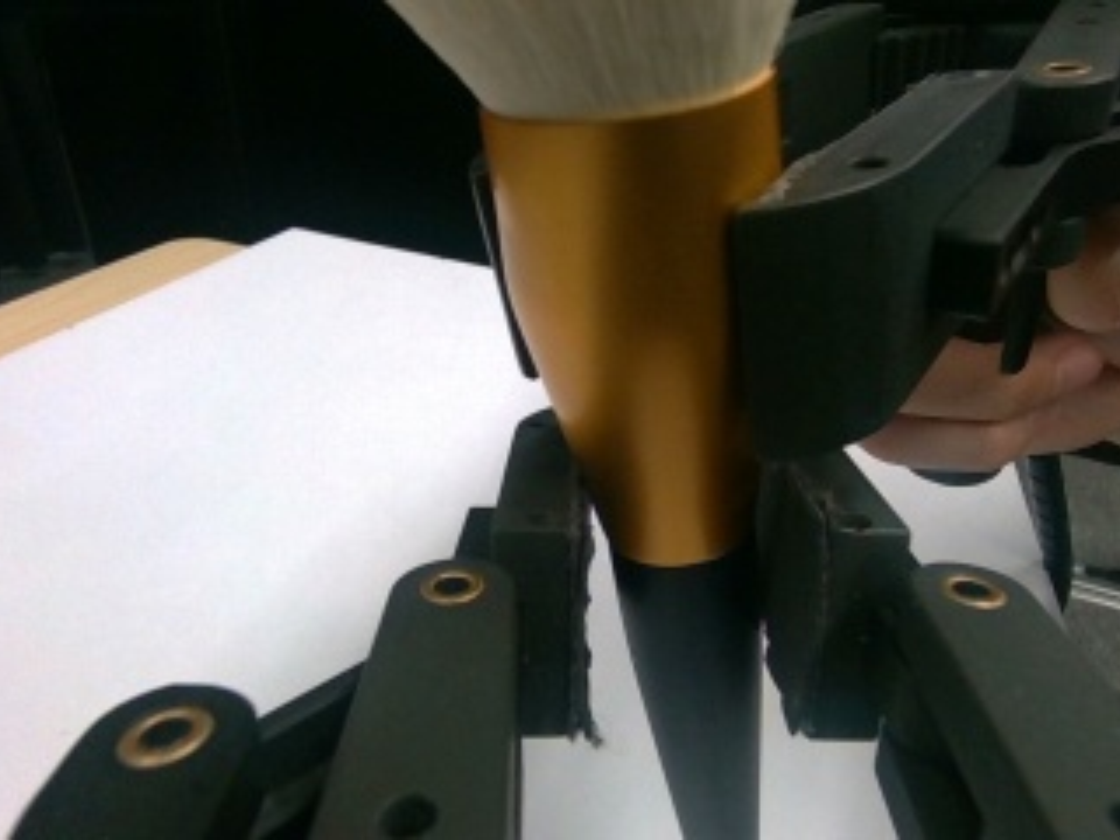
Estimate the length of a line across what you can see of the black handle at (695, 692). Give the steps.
True span: about 1.5 cm
Edges: (641, 694), (757, 691)
Span in pixels = sqrt((757 - 641)^2 + (694 - 691)^2) = 116 px
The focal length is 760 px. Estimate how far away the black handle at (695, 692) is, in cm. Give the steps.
Depth = focal length * true span / span in pixels = 760 * 1.5 / 116 = 9.8 cm
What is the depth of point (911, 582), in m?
0.070
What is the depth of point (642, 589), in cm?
8.8
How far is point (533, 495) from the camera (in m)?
0.080
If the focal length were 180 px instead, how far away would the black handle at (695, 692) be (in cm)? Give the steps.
Depth = focal length * true span / span in pixels = 180 * 1.5 / 116 = 2.3 cm
